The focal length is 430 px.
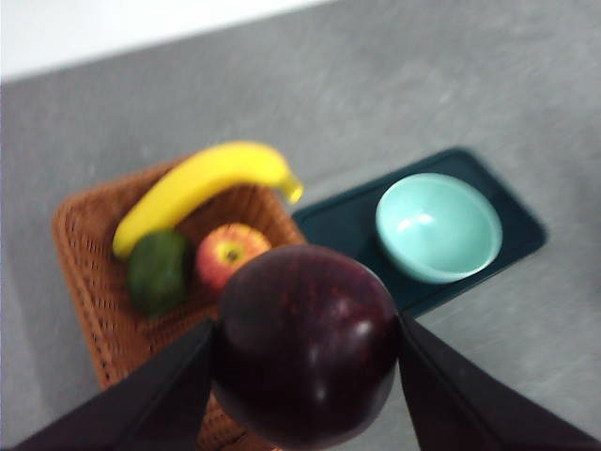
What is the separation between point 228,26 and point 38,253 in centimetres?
43.7

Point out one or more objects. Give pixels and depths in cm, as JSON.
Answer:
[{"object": "dark maroon plum", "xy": [306, 344], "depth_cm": 10.0}, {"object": "red-and-yellow apple", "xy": [230, 256], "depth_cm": 37.1}, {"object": "wicker basket", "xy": [84, 282], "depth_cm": 36.8}, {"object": "banana", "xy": [202, 184], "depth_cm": 40.2}, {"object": "green fruit", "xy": [159, 270], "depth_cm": 37.3}]

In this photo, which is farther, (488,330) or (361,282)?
(488,330)

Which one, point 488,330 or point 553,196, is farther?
point 553,196

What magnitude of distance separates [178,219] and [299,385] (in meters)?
0.345

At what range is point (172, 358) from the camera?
9.7 centimetres

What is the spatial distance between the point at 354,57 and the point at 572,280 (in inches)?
16.81

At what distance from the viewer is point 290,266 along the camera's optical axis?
0.381 feet

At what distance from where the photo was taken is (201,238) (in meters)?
0.454

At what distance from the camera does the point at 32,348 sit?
0.392m

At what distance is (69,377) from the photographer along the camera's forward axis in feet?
1.253

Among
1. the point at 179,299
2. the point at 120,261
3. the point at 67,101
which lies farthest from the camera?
the point at 67,101

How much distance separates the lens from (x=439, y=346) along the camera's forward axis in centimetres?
10.0

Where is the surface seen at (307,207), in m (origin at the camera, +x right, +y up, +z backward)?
(0.000, 0.022, -0.490)

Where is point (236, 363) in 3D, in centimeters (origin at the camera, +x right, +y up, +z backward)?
(-1.8, -3.4, -10.6)

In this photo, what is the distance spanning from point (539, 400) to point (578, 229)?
0.726 ft

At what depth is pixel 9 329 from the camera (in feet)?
1.310

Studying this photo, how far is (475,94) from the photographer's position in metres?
0.631
